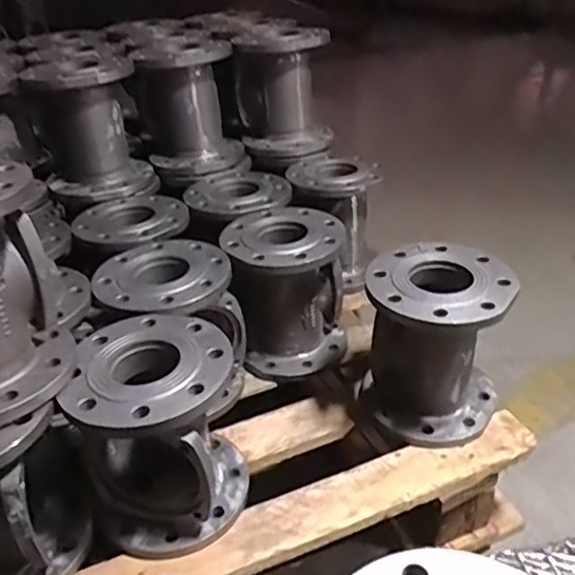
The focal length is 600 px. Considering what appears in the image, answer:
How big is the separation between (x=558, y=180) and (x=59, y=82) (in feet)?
6.13

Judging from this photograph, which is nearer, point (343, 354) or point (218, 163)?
point (343, 354)

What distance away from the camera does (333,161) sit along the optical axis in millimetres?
1142

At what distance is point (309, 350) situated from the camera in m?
1.01

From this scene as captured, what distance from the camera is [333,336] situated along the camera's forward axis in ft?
3.35

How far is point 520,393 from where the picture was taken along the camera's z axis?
3.797ft

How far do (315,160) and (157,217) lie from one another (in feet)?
1.11

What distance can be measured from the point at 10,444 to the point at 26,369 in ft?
0.29

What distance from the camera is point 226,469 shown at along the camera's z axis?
802 mm

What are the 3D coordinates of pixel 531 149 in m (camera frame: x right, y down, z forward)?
(0.962, -0.547, 2.367)

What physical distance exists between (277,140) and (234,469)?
2.156 ft

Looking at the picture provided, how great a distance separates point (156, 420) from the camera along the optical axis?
23.71 inches

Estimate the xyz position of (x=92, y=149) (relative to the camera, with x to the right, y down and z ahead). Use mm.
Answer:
(-343, -243, 1053)

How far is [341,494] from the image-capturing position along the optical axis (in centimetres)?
77.5

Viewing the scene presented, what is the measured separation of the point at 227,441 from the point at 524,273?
944 millimetres

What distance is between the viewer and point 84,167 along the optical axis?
1.11 m

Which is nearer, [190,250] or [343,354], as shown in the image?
[190,250]

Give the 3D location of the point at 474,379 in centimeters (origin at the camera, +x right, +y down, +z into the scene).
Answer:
(28.1, 13.9, 90.3)

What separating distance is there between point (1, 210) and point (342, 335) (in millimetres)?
630

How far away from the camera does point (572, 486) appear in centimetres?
98.5

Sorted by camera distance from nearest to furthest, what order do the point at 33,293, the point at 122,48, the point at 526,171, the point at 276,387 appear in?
the point at 33,293 < the point at 276,387 < the point at 122,48 < the point at 526,171

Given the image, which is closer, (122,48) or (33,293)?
(33,293)

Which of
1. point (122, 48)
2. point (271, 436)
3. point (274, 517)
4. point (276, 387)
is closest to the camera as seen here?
point (274, 517)
